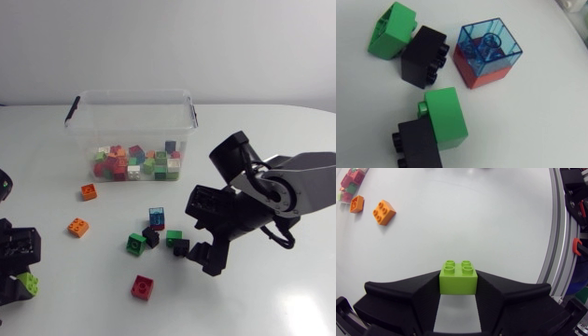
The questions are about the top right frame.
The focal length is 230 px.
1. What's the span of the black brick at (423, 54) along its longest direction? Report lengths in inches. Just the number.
1.6
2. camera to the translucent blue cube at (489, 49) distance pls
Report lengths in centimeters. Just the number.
14.4
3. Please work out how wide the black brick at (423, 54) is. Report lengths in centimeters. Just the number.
2.7
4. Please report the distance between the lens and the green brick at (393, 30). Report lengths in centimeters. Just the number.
15.0
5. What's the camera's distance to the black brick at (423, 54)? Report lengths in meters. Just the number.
0.147
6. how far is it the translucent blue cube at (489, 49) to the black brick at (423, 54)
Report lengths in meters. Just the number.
0.043
